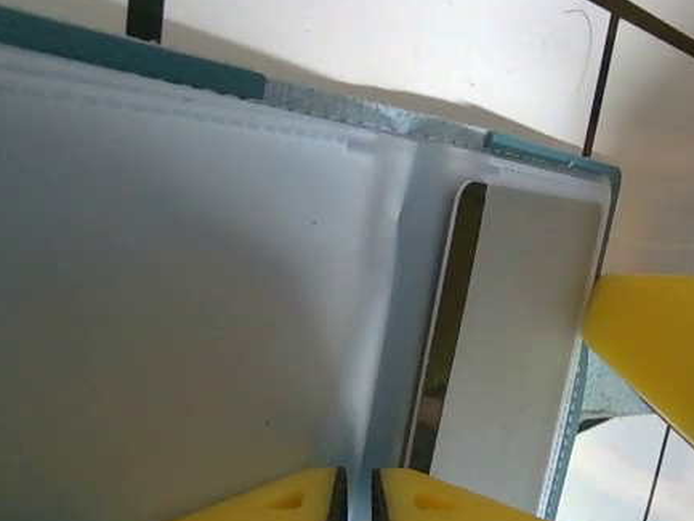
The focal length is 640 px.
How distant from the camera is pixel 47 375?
59 millimetres

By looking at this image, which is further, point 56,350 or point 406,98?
point 406,98

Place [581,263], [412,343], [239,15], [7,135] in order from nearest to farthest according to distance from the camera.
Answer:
[7,135]
[239,15]
[412,343]
[581,263]

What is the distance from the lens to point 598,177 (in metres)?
0.13

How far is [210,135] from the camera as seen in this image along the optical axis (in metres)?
0.07

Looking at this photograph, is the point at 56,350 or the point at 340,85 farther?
the point at 340,85

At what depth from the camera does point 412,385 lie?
0.10 metres

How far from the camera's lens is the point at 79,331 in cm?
6.0

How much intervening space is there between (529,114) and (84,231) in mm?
86

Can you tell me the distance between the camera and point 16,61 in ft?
0.17

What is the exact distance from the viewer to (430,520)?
0.07 metres

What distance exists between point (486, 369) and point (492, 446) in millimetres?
18

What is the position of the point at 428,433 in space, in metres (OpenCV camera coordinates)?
(0.013, 0.028, 0.101)

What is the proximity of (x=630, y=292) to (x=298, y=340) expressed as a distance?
7.9 centimetres

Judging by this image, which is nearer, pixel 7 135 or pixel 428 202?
pixel 7 135

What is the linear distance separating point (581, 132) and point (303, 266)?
8.0 cm

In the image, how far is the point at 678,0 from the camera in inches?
5.77

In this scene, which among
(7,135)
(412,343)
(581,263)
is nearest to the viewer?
(7,135)

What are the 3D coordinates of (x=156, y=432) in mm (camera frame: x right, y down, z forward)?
(-21, 19, 68)

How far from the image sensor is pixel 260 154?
0.232 ft

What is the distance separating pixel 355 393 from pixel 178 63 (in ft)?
0.16

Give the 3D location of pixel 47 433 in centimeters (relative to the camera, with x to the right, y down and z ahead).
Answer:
(-2.9, 1.7, 6.0)

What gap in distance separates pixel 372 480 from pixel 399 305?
0.085 feet
